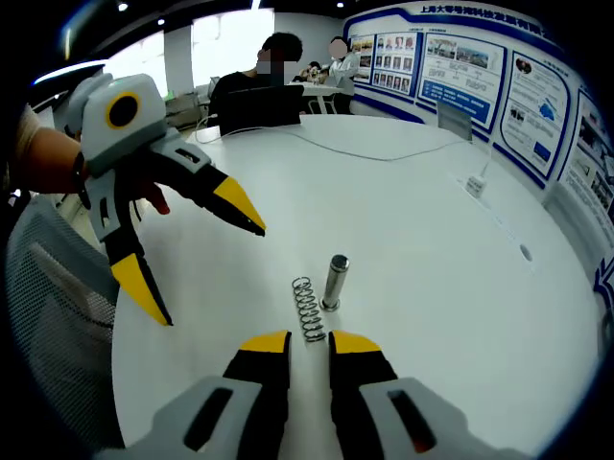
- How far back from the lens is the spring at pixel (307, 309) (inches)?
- 6.0 inches
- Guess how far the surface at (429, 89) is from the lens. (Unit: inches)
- 67.0 inches
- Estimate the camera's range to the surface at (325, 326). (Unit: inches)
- 5.7 inches
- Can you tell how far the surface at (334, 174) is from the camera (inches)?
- 11.8 inches
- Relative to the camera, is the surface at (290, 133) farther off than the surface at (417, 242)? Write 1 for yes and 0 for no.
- 1
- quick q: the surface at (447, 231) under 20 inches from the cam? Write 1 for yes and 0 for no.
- 1
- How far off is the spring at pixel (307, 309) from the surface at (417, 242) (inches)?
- 5.7 inches
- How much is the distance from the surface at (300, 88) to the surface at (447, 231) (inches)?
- 18.6 inches
